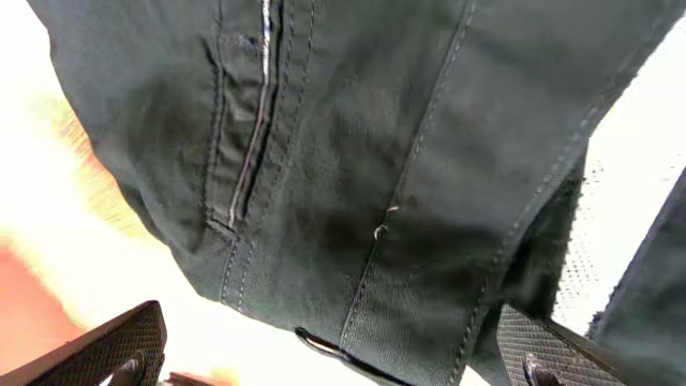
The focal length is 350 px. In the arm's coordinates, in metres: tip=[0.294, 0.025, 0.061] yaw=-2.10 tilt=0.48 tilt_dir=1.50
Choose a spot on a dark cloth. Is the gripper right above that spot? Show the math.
Dark cloth: pixel (354, 266)
Where the gripper would land: (377, 248)
Offset right in the image ~ -0.007 m
Offset up in the image ~ -0.009 m
Image right, in the arm's axes = (cos(yaw), sin(yaw)) = (cos(-2.10), sin(-2.10)) = (-0.505, -0.863)
Image up, in the arm's axes = (-sin(yaw), cos(yaw)) = (0.863, -0.505)
Move = offset right * image right + offset up * image up = -0.007 * (-0.505, -0.863) + (-0.009) * (0.863, -0.505) = (-0.004, 0.011) m
Target = tip + move = (0.294, 0.025) + (-0.004, 0.011) = (0.290, 0.036) m
Distance to move = sqrt((-0.004)**2 + 0.011**2) = 0.012 m
Lined up (within 0.02 m)? 0.012 < 0.02, so yes
